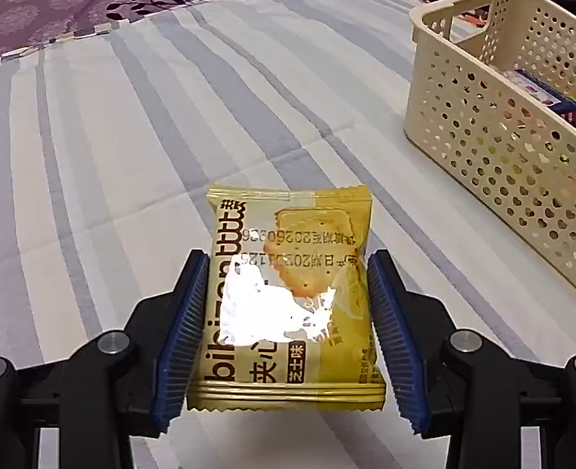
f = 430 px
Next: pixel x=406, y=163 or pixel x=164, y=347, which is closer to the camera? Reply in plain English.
I'd say pixel x=164, y=347.
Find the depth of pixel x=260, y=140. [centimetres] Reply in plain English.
It's 32.2 cm away.
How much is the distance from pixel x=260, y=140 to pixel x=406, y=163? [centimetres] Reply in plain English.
Approximately 11.4 cm.
